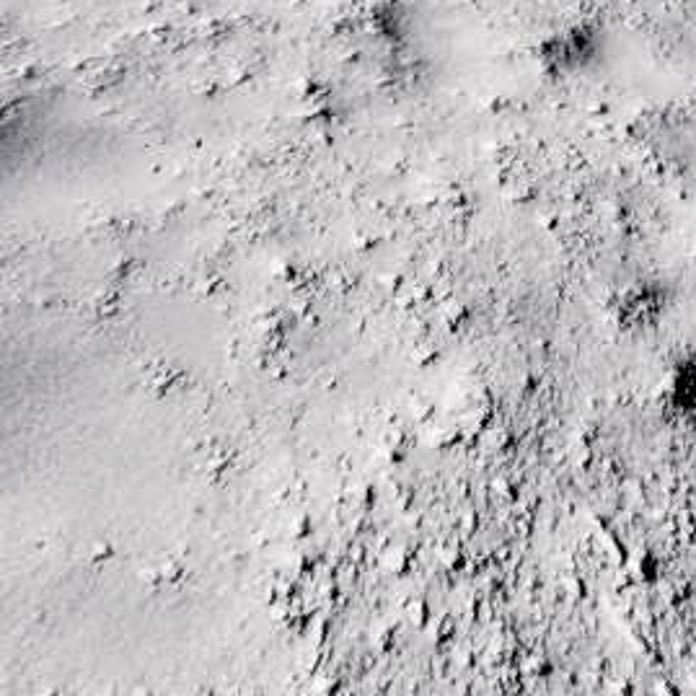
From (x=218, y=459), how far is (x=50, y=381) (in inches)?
25.5

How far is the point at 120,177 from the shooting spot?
360 cm

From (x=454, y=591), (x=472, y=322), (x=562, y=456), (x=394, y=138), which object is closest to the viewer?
(x=454, y=591)

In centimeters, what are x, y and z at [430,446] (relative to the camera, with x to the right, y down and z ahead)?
(27, 28, 274)

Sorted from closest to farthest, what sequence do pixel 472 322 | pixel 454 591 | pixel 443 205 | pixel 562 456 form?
pixel 454 591
pixel 562 456
pixel 472 322
pixel 443 205

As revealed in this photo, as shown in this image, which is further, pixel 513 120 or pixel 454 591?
pixel 513 120

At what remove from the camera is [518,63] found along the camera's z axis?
4241 mm

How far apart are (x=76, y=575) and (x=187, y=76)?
2.61m

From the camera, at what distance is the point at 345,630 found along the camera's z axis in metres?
2.40

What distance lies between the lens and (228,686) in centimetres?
232

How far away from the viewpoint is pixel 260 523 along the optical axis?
259 centimetres

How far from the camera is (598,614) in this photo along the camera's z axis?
2.41 metres

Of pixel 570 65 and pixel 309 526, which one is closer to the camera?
pixel 309 526

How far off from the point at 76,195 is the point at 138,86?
0.89 metres

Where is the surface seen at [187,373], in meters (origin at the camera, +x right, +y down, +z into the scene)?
(-0.54, 0.06, 2.93)

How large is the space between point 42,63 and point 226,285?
1.95 metres

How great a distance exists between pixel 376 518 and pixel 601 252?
4.75 feet

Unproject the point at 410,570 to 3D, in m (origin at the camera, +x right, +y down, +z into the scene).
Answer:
(0.18, 0.58, 2.49)

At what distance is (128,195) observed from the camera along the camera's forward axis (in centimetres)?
353

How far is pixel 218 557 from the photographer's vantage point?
2527mm

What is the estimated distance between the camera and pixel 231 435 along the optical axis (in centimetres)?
278

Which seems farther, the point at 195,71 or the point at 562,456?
the point at 195,71

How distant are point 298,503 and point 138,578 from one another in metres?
0.47
